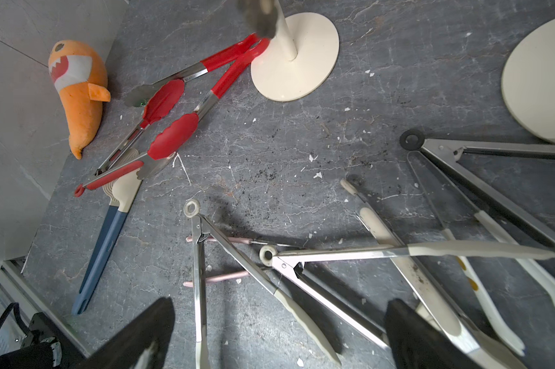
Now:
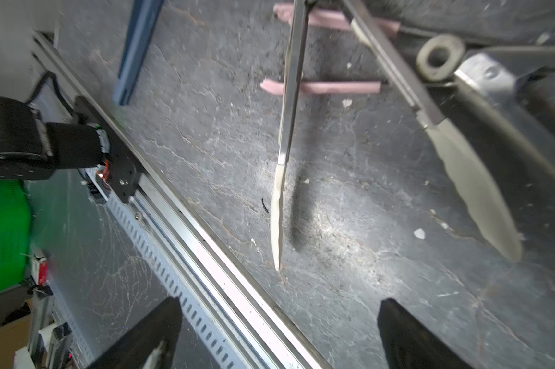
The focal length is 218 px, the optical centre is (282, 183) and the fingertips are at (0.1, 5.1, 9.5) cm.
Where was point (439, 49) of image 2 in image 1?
[267, 251]
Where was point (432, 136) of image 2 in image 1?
[277, 298]
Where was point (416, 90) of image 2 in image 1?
[257, 277]
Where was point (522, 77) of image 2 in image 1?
[295, 266]
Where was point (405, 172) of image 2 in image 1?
[279, 319]
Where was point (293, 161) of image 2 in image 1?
[215, 329]
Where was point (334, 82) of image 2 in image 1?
[223, 274]
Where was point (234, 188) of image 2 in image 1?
[175, 366]
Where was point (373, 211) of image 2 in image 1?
[270, 354]
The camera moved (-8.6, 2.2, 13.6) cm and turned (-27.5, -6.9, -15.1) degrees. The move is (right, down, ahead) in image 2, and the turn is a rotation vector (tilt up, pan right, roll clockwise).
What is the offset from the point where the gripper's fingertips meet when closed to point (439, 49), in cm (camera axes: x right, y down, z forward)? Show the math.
In image 1: (267, 251)
Lens distortion: small
With the camera's turn undone = (267, 251) rotated by (27.5, 6.9, 15.1) degrees = (291, 142)
Parallax in x = 291 - 439 = -148 px
Pixels from centre = 291 - 282 = 9 px
Depth = (focal length * move right - pixels from centre * move ahead) / parallax = (218 * (-8.6) - 9 * 13.6) / (-148) = (-1874.8 - 122.4) / (-148) = -1997.2 / (-148) = 13.5 cm
Right of the camera ≈ 9.7 cm
Down from the camera ≈ -7.8 cm
From the fingertips = (right, down, depth) - fingertips = (9.7, -7.8, 13.5) - (0.1, 5.1, 9.5) = (9.6, -12.9, 4.0) cm
Between the fingers? no
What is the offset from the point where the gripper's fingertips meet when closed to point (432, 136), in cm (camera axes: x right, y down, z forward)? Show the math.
In image 1: (277, 298)
Lens distortion: small
With the camera's turn undone = (277, 298) rotated by (27.5, 6.9, 15.1) degrees = (289, 184)
Parallax in x = 289 - 432 = -143 px
Pixels from centre = 289 - 282 = 7 px
Depth = (focal length * move right - pixels from centre * move ahead) / parallax = (218 * (-8.6) - 7 * 13.6) / (-143) = (-1874.8 - 95.2) / (-143) = -1970 / (-143) = 13.8 cm
Right of the camera ≈ 9.5 cm
Down from the camera ≈ -2.8 cm
From the fingertips = (right, down, depth) - fingertips = (9.5, -2.8, 13.8) - (0.1, 5.1, 9.5) = (9.4, -7.9, 4.3) cm
Between the fingers? no
